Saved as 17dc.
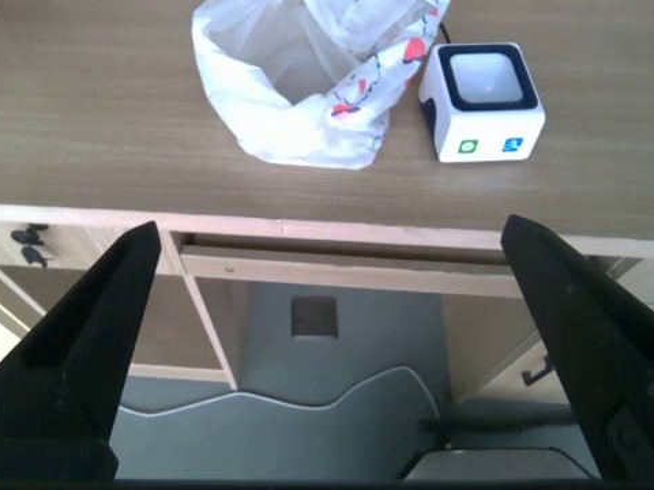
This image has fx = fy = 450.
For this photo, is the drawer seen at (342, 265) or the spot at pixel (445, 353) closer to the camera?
the drawer seen at (342, 265)
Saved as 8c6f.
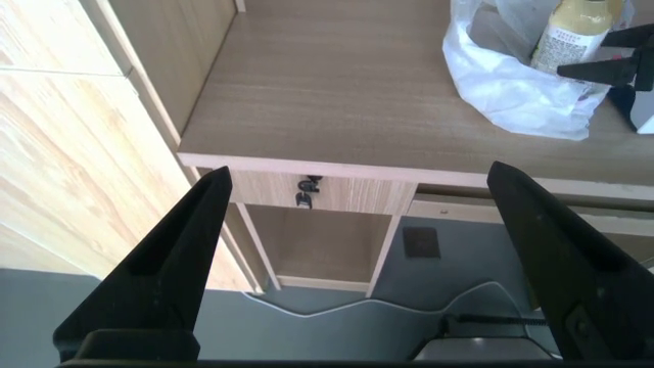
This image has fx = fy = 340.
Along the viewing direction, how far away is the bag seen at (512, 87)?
396 mm
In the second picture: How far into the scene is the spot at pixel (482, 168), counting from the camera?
408 mm
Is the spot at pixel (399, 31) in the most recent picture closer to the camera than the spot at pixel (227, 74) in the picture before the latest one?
no
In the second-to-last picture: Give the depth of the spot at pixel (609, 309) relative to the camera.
94 mm
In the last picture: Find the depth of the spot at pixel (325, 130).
438 mm
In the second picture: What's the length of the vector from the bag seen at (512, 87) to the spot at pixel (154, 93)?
410 mm
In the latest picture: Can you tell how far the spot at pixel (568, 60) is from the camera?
401 mm
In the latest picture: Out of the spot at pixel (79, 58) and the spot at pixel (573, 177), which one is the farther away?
the spot at pixel (573, 177)
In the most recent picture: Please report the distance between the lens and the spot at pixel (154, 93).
365 mm
